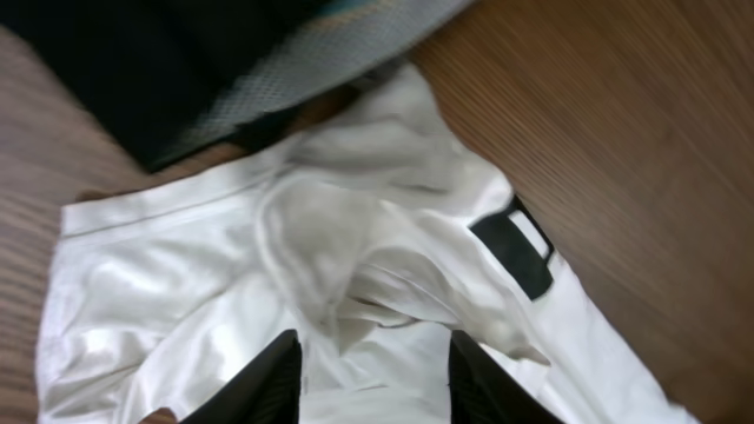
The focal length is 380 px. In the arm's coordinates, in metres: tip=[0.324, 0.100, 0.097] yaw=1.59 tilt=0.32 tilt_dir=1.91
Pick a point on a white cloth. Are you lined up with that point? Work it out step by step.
White cloth: pixel (312, 240)
Going straight down, the gripper lands at: (313, 211)
Error right in the picture ≈ -0.001 m
Error up in the picture ≈ -0.015 m
Picture right, in the arm's axes = (cos(yaw), sin(yaw)) = (cos(1.59), sin(1.59)) = (-0.019, 1.000)
Picture up, in the arm's axes = (-sin(yaw), cos(yaw)) = (-1.000, -0.019)
Move = error right * picture right + error up * picture up = -0.001 * (-0.019, 1.000) + (-0.015) * (-1.000, -0.019) = (0.015, -0.001) m
Target = tip + move = (0.324, 0.100) + (0.015, -0.001) = (0.339, 0.099) m
Distance to move = sqrt(0.015^2 + (-0.001)^2) = 0.015 m
Lined up (within 0.02 m)? 0.015 < 0.02, so yes
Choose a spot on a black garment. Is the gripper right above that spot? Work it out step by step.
Black garment: pixel (145, 57)
Going straight down, the gripper lands at: (313, 211)
Error right in the picture ≈ -0.039 m
Error up in the picture ≈ 0.067 m
Picture right, in the arm's axes = (cos(yaw), sin(yaw)) = (cos(1.59), sin(1.59)) = (-0.019, 1.000)
Picture up, in the arm's axes = (-sin(yaw), cos(yaw)) = (-1.000, -0.019)
Move = error right * picture right + error up * picture up = -0.039 * (-0.019, 1.000) + 0.067 * (-1.000, -0.019) = (-0.066, -0.040) m
Target = tip + move = (0.324, 0.100) + (-0.066, -0.040) = (0.258, 0.060) m
Distance to move = sqrt((-0.066)^2 + (-0.040)^2) = 0.077 m
Lined up (within 0.02 m)? 0.077 >= 0.02, so no
